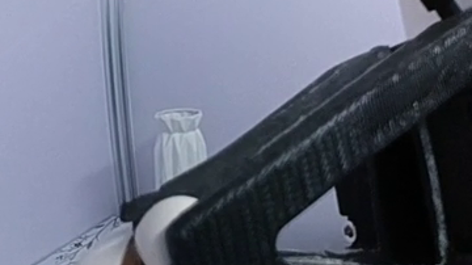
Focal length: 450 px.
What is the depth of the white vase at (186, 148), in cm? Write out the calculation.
Real size: about 7.3 cm
Edges: (155, 148), (206, 148)
Size in pixels = 206 - 155 = 51 px
Depth = focal length * real size / size in pixels = 450 * 7.3 / 51 = 64.4 cm
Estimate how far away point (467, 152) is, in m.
0.079
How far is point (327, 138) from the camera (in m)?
0.067
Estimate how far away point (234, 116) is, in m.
0.760
